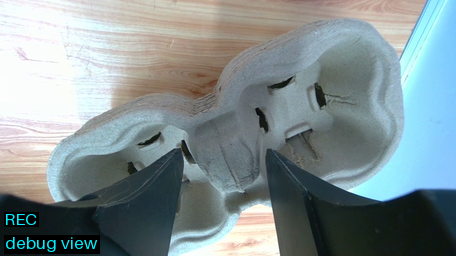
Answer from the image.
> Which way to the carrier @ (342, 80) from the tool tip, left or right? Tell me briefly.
My answer: right.
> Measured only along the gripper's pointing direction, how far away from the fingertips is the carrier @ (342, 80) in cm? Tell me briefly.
Approximately 3.2 cm.
